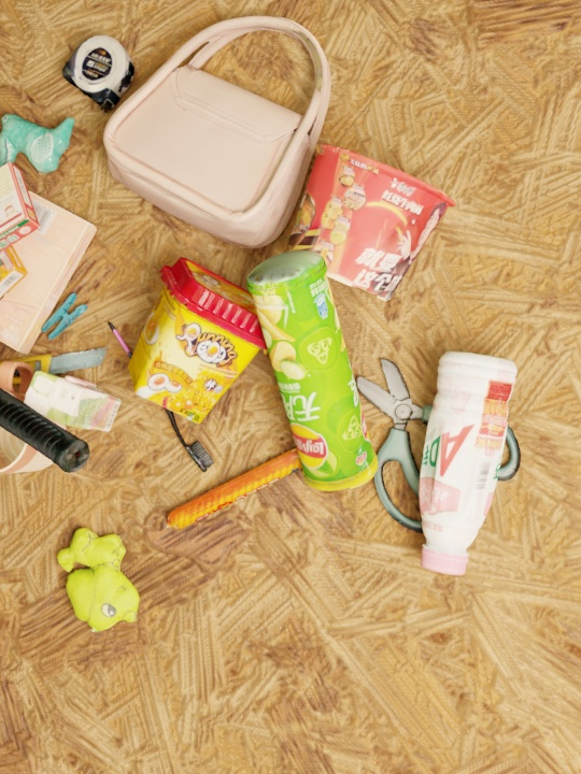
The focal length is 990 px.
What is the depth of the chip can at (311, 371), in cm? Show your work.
Edges: (279, 253), (350, 488)
True span across the view ≈ 22.2 cm
Apparent span = √((350 - 279)² + (488 - 253)²) = 245 px
Distance = focal length · true span / apparent span = 990 · 22.2 / 245 = 89.7 cm
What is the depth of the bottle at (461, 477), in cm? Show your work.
Edges: (480, 354), (439, 573)
True span across the view ≈ 20.1 cm
Apparent span = √((480 - 439)² + (573 - 354)²) = 223 px
Distance = focal length · true span / apparent span = 990 · 20.1 / 223 = 89.2 cm
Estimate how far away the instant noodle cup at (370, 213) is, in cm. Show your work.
Edges: (306, 181), (428, 238)
True span across the view ≈ 12.5 cm
Apparent span = √((428 - 306)² + (238 - 181)²) = 135 px
Distance = focal length · true span / apparent span = 990 · 12.5 / 135 = 91.7 cm
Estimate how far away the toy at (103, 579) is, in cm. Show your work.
Edges: (80, 527), (109, 628)
True span across the view ≈ 10.8 cm
Apparent span = √((109 - 80)² + (628 - 527)²) = 105 px
Distance = focal length · true span / apparent span = 990 · 10.8 / 105 = 101.8 cm
